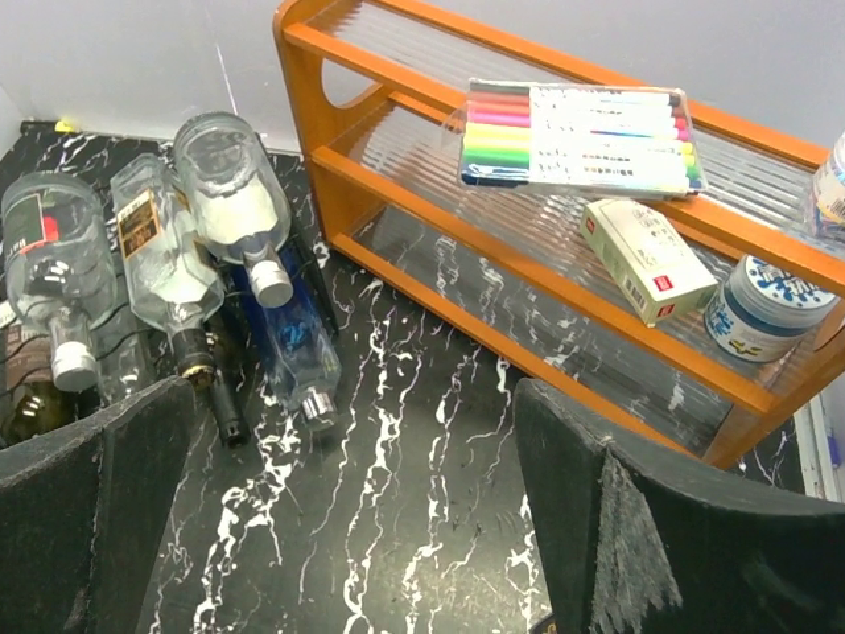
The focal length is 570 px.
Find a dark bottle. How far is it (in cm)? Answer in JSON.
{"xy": [42, 408], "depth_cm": 56.1}
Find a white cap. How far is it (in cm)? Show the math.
Position in the image: (73, 359)
Endpoints: (75, 342), (75, 391)
Apparent size = 391 - 342 = 49 px
Real size: about 4.1 cm
Depth = focal length * real size / apparent size = 570 * 4.1 / 49 = 47.7 cm
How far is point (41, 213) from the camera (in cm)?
52.5
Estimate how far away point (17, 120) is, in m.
0.952
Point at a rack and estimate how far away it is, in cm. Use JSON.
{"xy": [478, 250], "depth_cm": 51.5}
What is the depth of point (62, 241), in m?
0.512
